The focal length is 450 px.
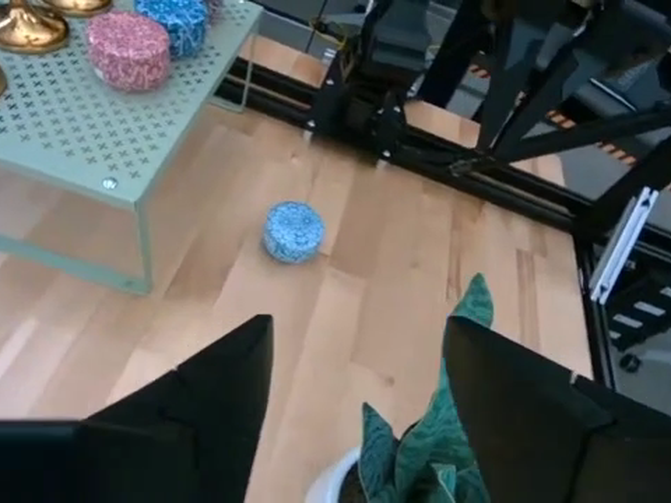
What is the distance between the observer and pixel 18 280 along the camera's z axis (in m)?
0.38

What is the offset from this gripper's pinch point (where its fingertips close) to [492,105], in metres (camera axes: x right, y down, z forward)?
(0.068, -0.088, 0.104)

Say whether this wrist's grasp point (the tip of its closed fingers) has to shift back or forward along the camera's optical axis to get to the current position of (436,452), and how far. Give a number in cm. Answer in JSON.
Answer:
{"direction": "forward", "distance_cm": 14.0}

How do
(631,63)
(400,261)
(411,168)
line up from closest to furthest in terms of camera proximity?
(631,63)
(400,261)
(411,168)

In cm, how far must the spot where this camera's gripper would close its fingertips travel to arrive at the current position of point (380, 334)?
36.5

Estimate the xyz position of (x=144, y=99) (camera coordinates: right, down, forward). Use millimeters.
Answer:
(-158, -125, 366)

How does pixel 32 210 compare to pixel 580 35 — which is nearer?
pixel 580 35

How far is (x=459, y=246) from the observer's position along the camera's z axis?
1.890 feet

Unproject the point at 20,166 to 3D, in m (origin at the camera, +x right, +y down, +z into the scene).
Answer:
(-0.216, -0.058, 0.299)

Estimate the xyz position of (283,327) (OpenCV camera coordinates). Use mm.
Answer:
(-51, 74, 437)

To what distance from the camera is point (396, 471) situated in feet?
0.81

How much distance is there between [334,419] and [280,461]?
0.06m

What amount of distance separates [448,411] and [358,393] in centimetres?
19.8

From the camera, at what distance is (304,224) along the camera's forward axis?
467 mm

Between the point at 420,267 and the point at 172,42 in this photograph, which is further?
the point at 420,267

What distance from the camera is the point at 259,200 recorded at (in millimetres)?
522

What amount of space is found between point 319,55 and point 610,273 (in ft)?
1.73

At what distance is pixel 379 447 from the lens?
231 mm

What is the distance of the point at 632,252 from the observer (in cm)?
65.6

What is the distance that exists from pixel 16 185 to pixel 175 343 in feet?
0.77

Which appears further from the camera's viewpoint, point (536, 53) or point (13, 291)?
point (13, 291)

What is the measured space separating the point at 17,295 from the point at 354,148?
16.92 inches

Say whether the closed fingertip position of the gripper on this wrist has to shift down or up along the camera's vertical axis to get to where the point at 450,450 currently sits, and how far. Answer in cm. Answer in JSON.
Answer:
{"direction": "down", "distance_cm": 8.9}

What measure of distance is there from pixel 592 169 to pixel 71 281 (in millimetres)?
2342

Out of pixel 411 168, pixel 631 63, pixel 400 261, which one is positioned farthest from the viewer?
pixel 411 168

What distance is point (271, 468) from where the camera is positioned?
36.2cm

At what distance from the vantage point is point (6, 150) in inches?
11.80
